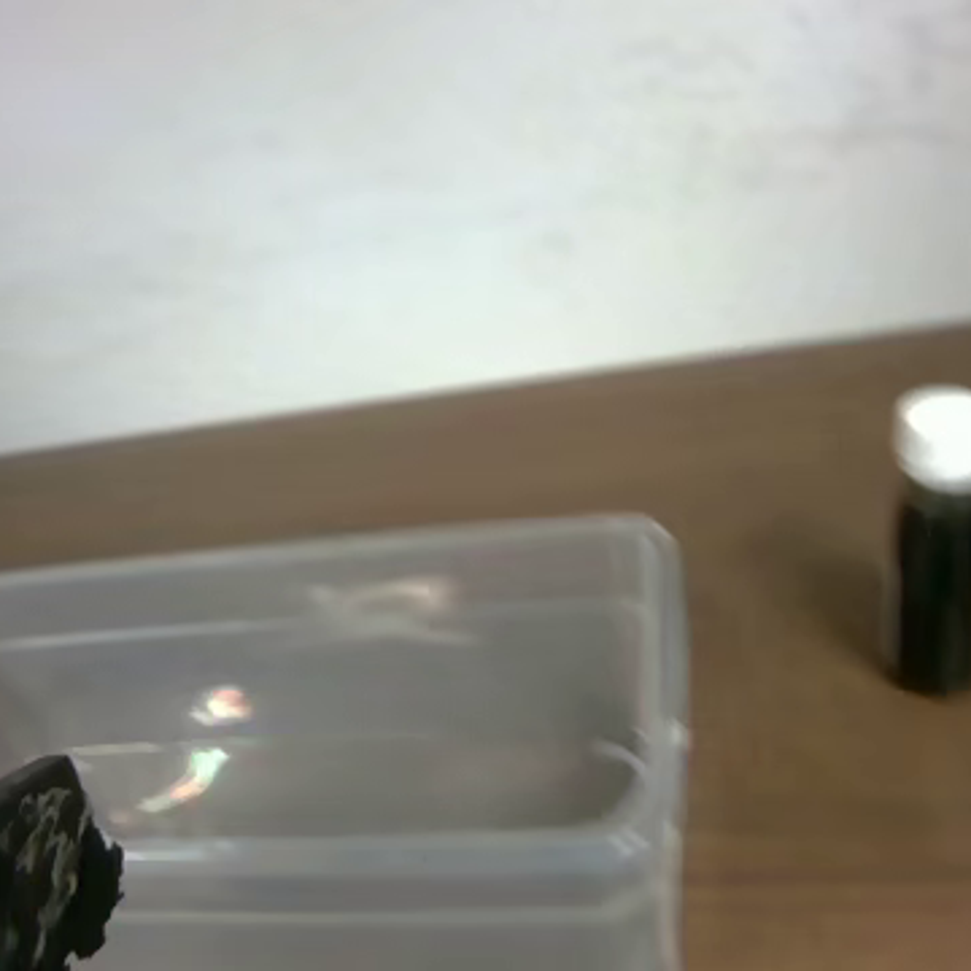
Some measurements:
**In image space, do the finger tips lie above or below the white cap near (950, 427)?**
below

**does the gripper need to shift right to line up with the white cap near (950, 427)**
yes

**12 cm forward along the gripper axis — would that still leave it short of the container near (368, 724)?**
yes

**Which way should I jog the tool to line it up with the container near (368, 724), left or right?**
left

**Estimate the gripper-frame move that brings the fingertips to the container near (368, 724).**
6.1 cm to the left / 17.7 cm down / 22.4 cm forward

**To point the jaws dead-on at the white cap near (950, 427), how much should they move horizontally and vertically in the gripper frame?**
14.5 cm to the right / 3.2 cm down

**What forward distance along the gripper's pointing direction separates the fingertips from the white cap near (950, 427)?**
19.8 cm

